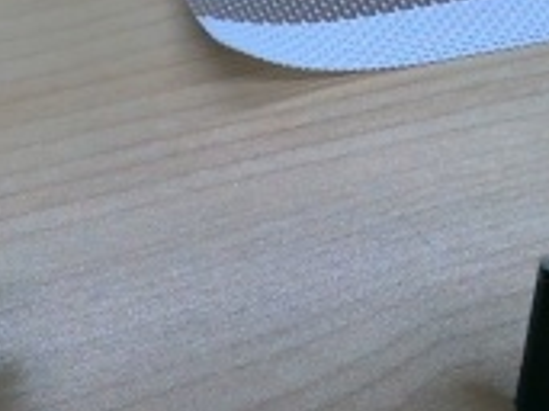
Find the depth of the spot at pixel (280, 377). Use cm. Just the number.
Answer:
10.4
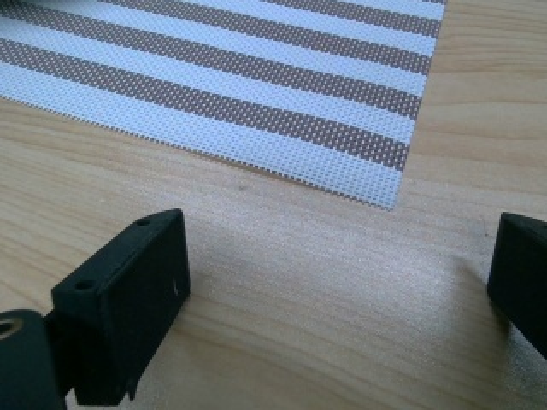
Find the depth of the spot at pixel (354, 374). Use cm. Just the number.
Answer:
8.9
